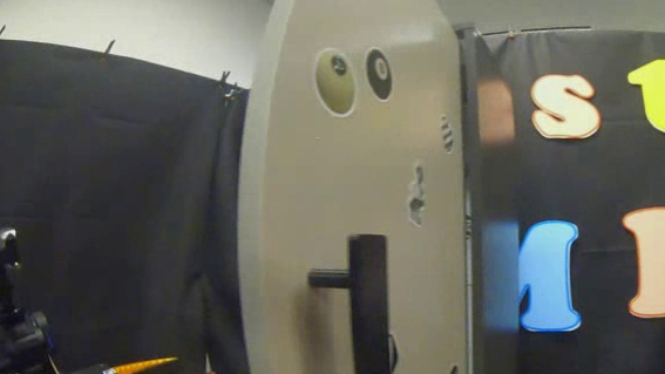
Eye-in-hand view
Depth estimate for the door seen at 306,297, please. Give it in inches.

Roughly 4.9 inches

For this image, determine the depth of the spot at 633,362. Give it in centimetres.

Roughly 52.3 centimetres

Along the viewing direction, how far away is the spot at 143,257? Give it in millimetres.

Roughly 934 millimetres

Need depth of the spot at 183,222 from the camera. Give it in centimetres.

Roughly 100.4 centimetres

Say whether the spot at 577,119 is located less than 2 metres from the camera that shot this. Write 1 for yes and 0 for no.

1

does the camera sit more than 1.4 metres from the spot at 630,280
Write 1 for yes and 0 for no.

0

